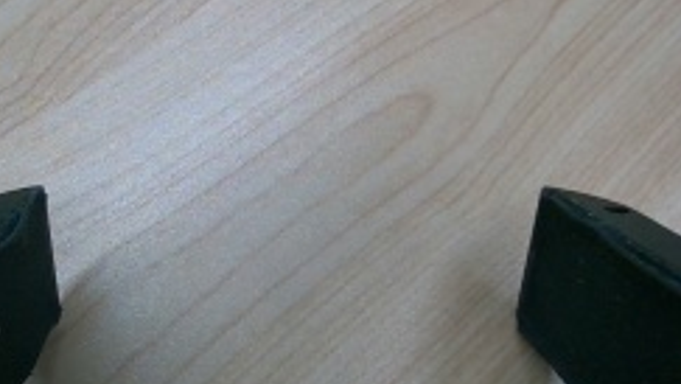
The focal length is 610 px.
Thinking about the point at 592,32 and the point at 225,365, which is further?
the point at 592,32

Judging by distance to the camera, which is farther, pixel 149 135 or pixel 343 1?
pixel 343 1

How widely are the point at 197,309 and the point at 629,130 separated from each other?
89 millimetres

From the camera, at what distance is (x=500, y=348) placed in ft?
0.335

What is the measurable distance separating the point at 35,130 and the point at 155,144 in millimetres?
23

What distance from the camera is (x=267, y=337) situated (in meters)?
0.097

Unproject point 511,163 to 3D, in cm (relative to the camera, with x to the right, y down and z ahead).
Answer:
(3.1, -0.5, 12.0)

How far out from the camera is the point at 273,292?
101 mm

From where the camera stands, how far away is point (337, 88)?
123 millimetres

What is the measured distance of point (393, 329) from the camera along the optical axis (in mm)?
101

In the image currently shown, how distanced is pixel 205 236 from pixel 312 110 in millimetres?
33

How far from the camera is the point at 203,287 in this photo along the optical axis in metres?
0.099

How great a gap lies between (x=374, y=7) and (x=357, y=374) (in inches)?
3.08

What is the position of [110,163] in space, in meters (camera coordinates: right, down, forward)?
(-0.042, -0.005, 0.107)

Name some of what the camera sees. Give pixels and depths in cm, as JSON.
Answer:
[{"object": "wooden table", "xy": [242, 88], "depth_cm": 12.0}]

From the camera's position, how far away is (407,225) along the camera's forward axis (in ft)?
0.362

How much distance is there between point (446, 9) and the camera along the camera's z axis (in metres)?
0.137

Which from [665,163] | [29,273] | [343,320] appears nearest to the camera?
[29,273]
